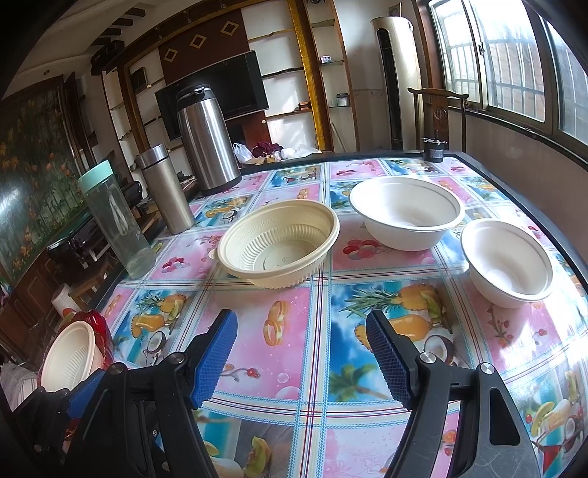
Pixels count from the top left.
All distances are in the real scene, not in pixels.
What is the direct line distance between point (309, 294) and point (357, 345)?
~0.078 m
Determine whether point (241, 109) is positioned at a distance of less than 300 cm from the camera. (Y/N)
Y
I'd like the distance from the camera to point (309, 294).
~0.238 m
